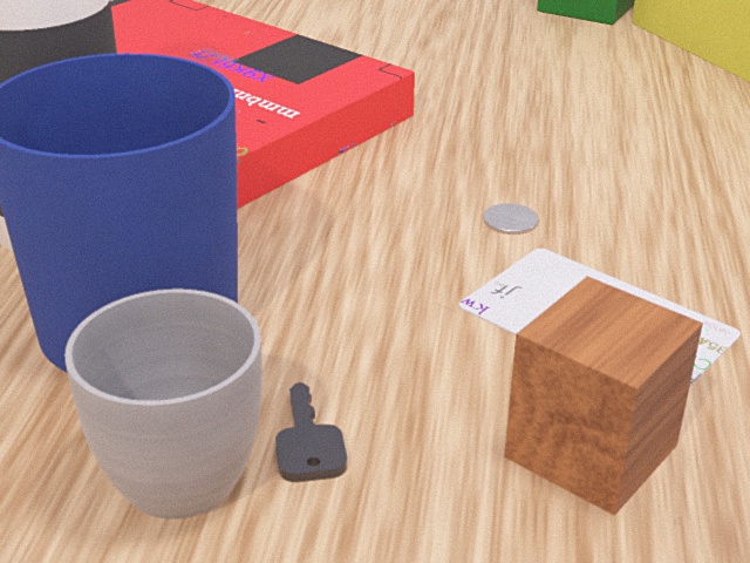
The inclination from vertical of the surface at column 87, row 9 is 0°.
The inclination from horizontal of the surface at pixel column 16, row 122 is 87°.
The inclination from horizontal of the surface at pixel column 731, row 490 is 0°.
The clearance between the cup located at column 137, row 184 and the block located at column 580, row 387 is 104 millimetres.
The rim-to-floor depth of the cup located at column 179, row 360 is 43 millimetres.
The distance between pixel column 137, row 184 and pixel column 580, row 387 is 139 millimetres.
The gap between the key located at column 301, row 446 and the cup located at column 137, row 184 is 34 millimetres.
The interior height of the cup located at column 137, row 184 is 82 millimetres.
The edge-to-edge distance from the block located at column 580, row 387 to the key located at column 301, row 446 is 48 millimetres.
